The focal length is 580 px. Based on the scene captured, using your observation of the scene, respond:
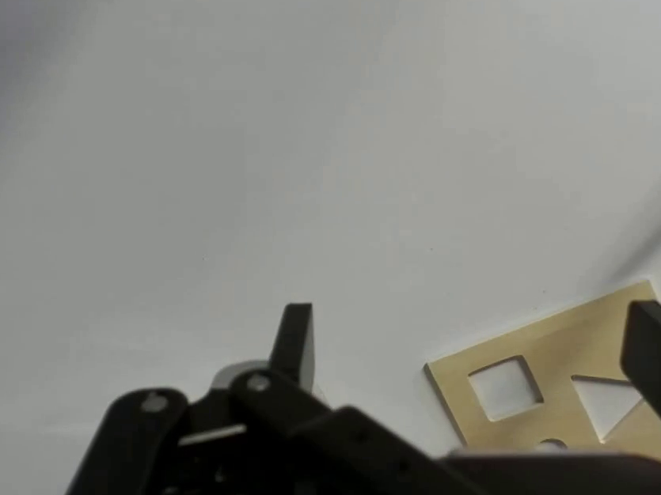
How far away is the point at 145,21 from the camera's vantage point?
0.34 m

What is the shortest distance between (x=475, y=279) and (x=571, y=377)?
8.1cm

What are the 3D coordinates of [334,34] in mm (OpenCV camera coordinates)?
(2, -114, 312)

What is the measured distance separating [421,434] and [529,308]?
10.7cm

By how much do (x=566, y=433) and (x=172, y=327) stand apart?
253 mm

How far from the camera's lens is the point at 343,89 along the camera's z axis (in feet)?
1.04

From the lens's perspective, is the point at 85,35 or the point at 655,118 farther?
the point at 85,35

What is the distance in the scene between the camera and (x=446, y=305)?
33.6 cm

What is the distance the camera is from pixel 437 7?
0.30m

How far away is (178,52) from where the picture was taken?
33.6 centimetres

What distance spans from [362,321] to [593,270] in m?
0.14

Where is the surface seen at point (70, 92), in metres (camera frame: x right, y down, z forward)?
(-0.155, -0.093, 0.358)

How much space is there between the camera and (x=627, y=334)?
0.507 feet

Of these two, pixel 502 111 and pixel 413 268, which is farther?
pixel 413 268

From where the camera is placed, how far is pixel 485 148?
0.31 meters

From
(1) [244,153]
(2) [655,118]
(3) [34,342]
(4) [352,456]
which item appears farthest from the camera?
(3) [34,342]

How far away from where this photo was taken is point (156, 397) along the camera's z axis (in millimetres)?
109

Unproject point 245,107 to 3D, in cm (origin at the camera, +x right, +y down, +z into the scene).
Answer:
(-4.8, -7.9, 33.4)

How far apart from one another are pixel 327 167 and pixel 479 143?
8.5cm

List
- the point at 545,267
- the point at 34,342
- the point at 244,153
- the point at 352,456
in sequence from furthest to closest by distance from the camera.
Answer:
the point at 34,342, the point at 244,153, the point at 545,267, the point at 352,456

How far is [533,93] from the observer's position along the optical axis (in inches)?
11.65

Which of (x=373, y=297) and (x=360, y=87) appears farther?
(x=373, y=297)

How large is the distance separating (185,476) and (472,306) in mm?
246
